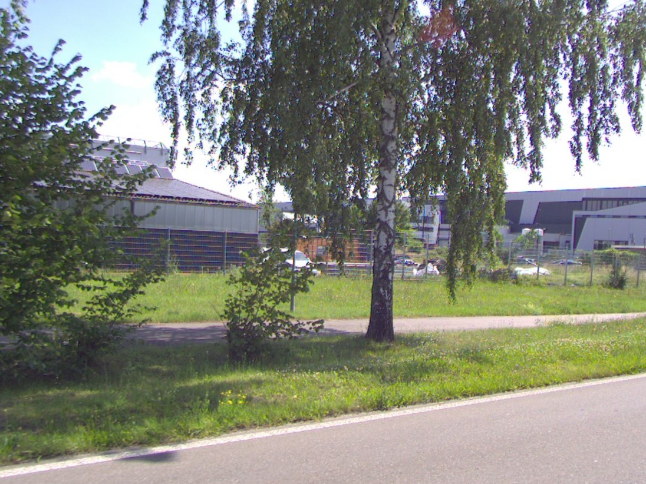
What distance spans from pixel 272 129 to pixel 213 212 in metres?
18.6

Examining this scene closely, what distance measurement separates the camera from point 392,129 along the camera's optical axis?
36.8 ft

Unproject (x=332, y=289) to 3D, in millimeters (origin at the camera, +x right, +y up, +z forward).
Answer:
(289, -1599, 20132)

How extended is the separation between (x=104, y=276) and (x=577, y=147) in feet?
28.7

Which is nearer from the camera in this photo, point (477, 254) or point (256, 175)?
point (256, 175)

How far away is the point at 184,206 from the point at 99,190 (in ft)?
71.6

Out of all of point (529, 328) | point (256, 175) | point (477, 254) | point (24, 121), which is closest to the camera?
point (24, 121)

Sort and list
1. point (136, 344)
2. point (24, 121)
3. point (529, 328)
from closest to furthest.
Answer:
point (24, 121), point (136, 344), point (529, 328)

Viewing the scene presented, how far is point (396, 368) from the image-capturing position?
7.39 meters

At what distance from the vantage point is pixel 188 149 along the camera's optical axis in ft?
37.0

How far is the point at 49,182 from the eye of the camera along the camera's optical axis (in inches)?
239

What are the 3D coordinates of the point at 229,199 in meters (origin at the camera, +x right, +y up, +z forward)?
(-4.77, 2.05, 29.17)

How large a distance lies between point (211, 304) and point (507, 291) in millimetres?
16808

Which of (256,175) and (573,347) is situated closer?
(573,347)

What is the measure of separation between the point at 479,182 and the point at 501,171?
1492 mm

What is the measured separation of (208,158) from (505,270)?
24.9 meters

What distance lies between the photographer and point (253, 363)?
843 centimetres

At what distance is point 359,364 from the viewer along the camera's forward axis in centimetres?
742

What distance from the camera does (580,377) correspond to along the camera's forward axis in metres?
7.84

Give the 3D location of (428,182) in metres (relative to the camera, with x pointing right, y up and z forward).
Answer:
(2.10, 1.15, 11.92)

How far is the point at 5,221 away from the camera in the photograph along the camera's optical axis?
554 cm

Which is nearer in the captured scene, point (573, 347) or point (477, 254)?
point (573, 347)

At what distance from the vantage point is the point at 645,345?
32.2 ft
